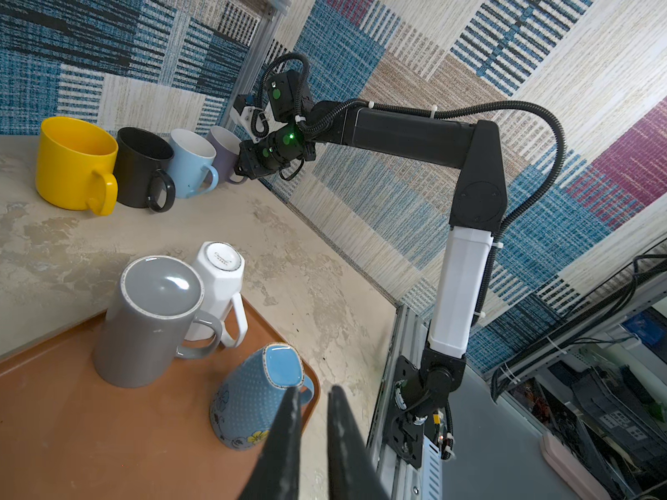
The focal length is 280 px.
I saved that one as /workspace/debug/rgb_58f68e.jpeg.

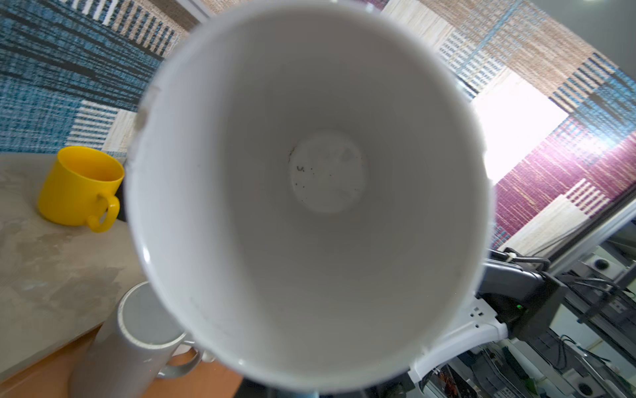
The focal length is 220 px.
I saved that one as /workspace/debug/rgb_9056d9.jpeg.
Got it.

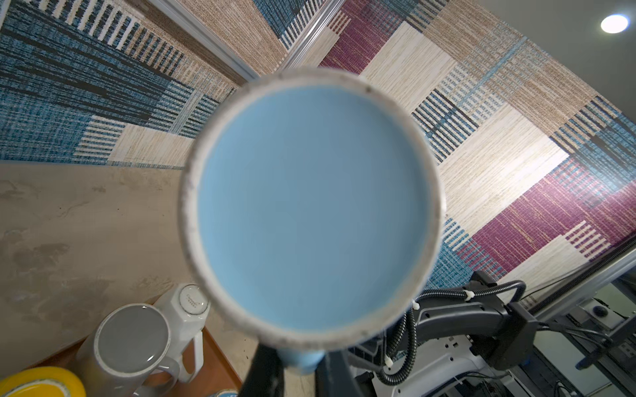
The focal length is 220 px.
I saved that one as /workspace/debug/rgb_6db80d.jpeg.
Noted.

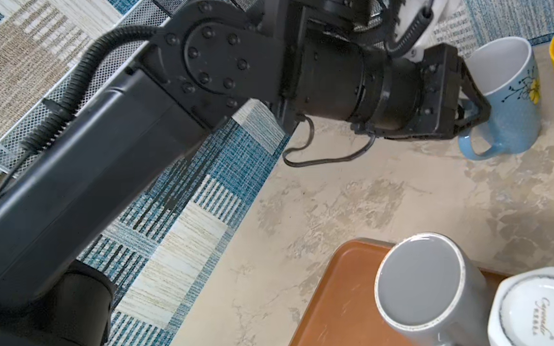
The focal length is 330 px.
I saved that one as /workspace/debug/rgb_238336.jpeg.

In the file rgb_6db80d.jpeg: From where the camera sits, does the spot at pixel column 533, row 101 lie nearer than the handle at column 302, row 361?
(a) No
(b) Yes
a
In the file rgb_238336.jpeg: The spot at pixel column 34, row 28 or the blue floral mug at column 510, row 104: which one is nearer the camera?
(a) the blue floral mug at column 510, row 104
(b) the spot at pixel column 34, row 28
a
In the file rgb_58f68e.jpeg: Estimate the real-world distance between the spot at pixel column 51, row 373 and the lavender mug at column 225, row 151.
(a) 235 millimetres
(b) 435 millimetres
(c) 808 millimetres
b
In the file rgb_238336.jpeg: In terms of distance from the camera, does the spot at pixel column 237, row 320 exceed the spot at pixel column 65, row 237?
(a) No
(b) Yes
b
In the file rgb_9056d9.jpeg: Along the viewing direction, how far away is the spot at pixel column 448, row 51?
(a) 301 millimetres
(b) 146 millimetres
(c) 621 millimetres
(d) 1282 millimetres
c
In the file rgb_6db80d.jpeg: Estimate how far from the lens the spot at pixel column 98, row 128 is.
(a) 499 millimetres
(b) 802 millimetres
a
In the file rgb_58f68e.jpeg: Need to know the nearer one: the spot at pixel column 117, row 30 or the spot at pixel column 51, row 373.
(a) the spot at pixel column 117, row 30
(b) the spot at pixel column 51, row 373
b
